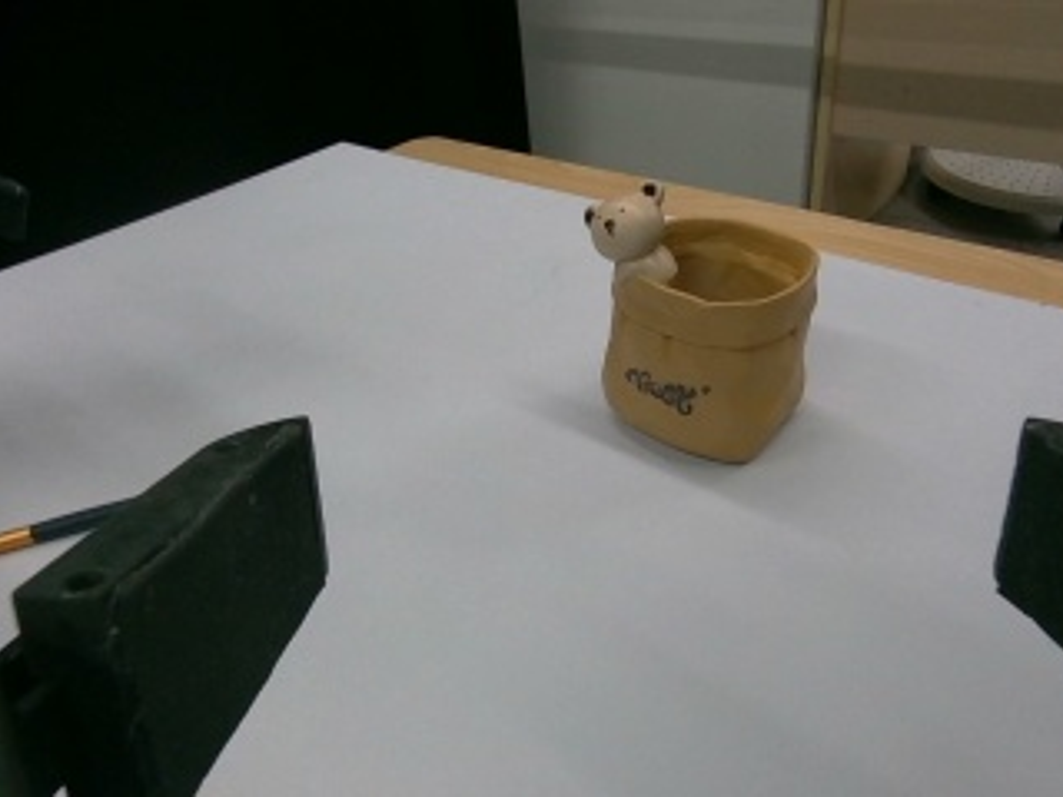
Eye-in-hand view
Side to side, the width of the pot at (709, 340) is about 7.4 cm.
